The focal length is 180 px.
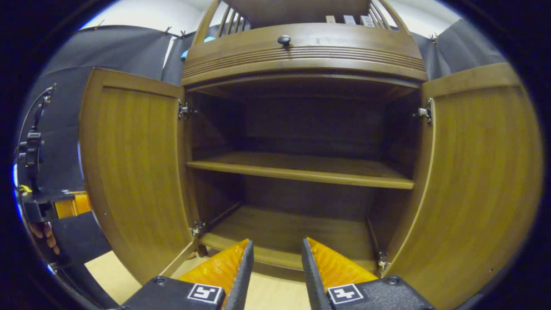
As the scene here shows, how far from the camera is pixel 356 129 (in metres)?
0.49

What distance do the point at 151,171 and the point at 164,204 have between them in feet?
0.29

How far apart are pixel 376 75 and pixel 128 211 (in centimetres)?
51.7

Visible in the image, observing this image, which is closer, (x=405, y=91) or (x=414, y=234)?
(x=414, y=234)

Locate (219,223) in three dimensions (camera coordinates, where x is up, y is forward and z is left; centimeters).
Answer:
(-23.5, 49.1, 17.5)

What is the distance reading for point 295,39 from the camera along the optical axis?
0.27m

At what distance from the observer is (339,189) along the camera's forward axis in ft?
1.76

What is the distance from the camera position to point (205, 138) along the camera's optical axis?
17.23 inches

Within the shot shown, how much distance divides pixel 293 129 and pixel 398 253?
471mm

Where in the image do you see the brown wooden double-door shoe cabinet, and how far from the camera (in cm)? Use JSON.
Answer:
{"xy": [304, 50], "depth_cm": 27.1}

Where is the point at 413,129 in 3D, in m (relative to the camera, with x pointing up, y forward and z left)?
(0.066, 0.269, -0.267)

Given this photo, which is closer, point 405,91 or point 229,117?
point 405,91

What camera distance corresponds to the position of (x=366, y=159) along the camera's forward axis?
495mm

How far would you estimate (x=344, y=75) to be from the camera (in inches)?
10.47

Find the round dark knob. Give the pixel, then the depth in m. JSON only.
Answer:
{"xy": [284, 40], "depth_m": 0.266}

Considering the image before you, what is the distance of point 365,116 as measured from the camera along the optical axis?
1.578ft

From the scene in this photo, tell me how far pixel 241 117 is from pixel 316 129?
0.835 ft

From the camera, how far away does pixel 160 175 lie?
310 mm

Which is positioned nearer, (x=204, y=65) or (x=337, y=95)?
(x=204, y=65)
